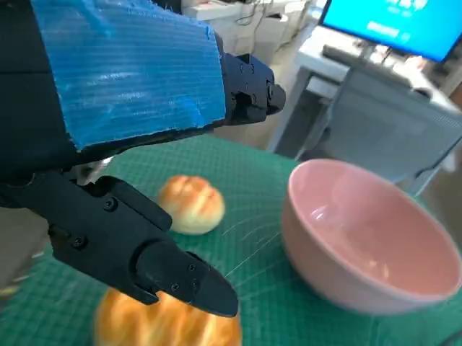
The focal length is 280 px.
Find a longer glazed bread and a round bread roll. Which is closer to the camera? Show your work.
Longer glazed bread: pixel (167, 325), depth ≈ 20.6 cm
Round bread roll: pixel (191, 205), depth ≈ 31.4 cm
Depths: 20.6 < 31.4
Closer to the camera: longer glazed bread
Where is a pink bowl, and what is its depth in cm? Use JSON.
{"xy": [372, 246], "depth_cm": 37.1}
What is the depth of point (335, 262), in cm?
23.8
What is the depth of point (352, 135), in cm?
103.5
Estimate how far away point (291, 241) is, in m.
0.282
